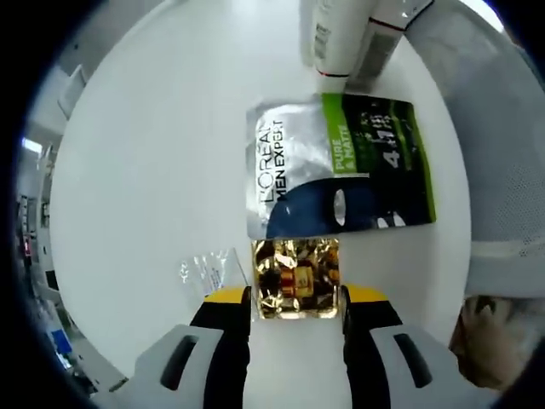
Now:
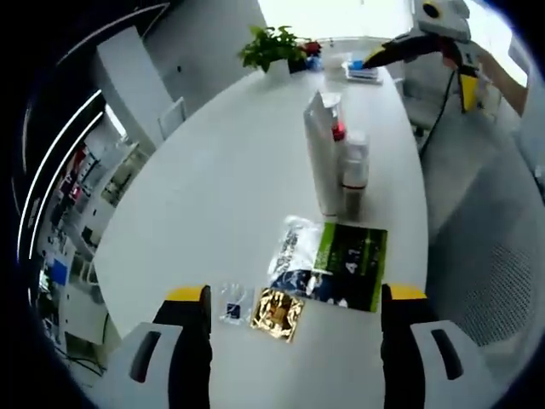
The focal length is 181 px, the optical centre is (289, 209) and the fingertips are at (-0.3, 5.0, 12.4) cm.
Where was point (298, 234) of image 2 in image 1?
[280, 123]
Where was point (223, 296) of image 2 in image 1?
[190, 285]
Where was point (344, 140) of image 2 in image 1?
out of view
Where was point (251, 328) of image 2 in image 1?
[265, 320]
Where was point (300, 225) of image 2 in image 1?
[277, 108]
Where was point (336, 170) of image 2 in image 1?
out of view
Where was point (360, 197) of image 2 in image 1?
[391, 46]
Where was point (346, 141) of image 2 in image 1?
out of view
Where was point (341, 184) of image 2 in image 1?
[371, 18]
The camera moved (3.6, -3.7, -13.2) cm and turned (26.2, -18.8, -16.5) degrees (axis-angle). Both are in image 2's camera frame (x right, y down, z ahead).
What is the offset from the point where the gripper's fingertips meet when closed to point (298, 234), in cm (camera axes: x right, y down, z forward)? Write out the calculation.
In image 1: (280, 123)
Lens distortion: small
With the camera's turn undone = (280, 123) rotated by (-26.2, 18.8, 16.5) degrees = (351, 219)
Parallax in x = 351 − 298 = 53 px
Pixels from centre = 351 − 289 = 62 px
Depth = (focal length × move right − pixels from centre × move ahead) ÷ parallax = (181 × 3.6 − 62 × (-13.2)) ÷ 53 = (651.6 − (-818.4)) ÷ 53 = 1470 ÷ 53 = 27.7 cm
Right of the camera = (x − centre x) × depth ÷ focal length = (298 − 289) × 27.7 ÷ 181 = 1.4 cm
Down from the camera = (y − centre y) × depth ÷ focal length = (234 − 209) × 27.7 ÷ 181 = 3.8 cm
Offset = (right, down, depth) − fingertips = (1.4, 3.8, 27.7) − (-0.3, 5.0, 12.4) = (1.7, -1.2, 15.3) cm
Would the fingertips close on that exact spot? no
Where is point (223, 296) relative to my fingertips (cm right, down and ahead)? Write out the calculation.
In image 1: (190, 285)
Lens distortion: too large to triangulate
Depth ≈ 24.9 cm
Right of the camera ≈ -10.5 cm
Down from the camera ≈ 13.7 cm
Offset = (right, down, depth) − fingertips = (-10.5, 13.7, 24.9) − (-0.3, 5.0, 12.4) = (-10.2, 8.7, 12.5) cm
Would the fingertips close on that exact spot? no
